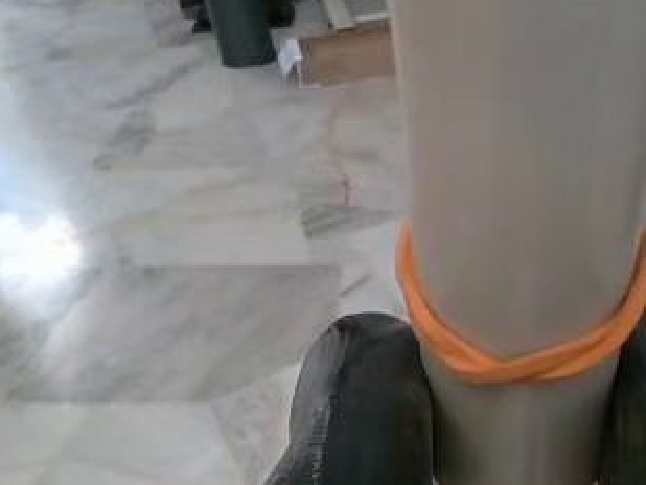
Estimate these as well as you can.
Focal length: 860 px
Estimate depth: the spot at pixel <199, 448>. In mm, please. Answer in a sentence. From the lens, the spot at pixel <199, 448> is about 1114 mm away.
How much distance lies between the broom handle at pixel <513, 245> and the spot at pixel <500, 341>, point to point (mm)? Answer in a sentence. The spot at pixel <500, 341> lies at a distance from the broom handle at pixel <513, 245> of about 10 mm.
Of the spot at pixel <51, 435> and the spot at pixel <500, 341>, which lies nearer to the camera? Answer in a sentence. Looking at the spot at pixel <51, 435> and the spot at pixel <500, 341>, the camera sits closer to the spot at pixel <500, 341>.
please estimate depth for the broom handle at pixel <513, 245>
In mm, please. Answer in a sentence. Seen from the camera, the broom handle at pixel <513, 245> lies at a depth of 66 mm.
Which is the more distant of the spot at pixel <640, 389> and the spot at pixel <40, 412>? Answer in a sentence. From the camera's viewpoint, the farther of the spot at pixel <640, 389> and the spot at pixel <40, 412> is the spot at pixel <40, 412>.
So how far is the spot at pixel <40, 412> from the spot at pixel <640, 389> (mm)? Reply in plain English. Straight-line distance, the spot at pixel <40, 412> to the spot at pixel <640, 389>: 1237 mm.
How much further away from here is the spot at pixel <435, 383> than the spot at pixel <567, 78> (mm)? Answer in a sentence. Measured from the camera, the spot at pixel <435, 383> sits behind the spot at pixel <567, 78> by 20 mm.
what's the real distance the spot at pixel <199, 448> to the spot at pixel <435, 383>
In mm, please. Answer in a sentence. The spot at pixel <435, 383> lies at a distance from the spot at pixel <199, 448> of about 1077 mm.
